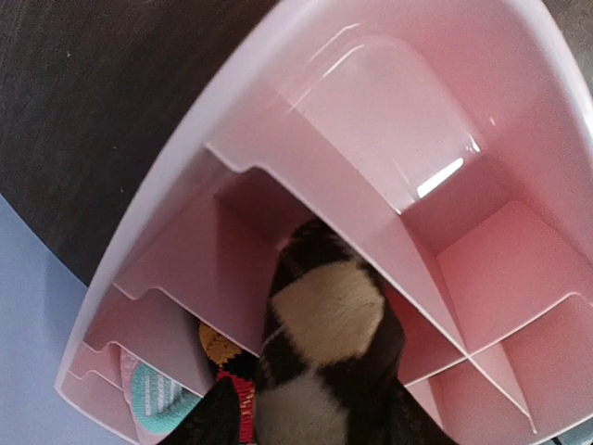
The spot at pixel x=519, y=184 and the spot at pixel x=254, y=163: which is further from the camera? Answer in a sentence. Of the spot at pixel x=519, y=184 and the spot at pixel x=254, y=163, the one sitting further away is the spot at pixel x=519, y=184.
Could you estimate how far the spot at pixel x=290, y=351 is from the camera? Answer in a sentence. The spot at pixel x=290, y=351 lies at roughly 8.9 cm from the camera.
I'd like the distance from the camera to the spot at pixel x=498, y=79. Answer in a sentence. The spot at pixel x=498, y=79 is at a depth of 10.5 cm.
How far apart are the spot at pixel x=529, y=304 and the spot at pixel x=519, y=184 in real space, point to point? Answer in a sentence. The segment joining the spot at pixel x=529, y=304 and the spot at pixel x=519, y=184 has a length of 5.8 cm.
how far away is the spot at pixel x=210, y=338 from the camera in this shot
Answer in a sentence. In this image, the depth of the spot at pixel x=210, y=338 is roughly 13.8 cm.
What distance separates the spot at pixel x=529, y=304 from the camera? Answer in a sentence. The spot at pixel x=529, y=304 appears at a camera distance of 9.3 cm.
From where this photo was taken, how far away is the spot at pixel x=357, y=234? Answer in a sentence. The distance from the camera to the spot at pixel x=357, y=234 is 8.5 cm.
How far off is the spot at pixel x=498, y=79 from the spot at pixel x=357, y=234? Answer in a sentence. Between the spot at pixel x=357, y=234 and the spot at pixel x=498, y=79, the distance is 9.7 cm.
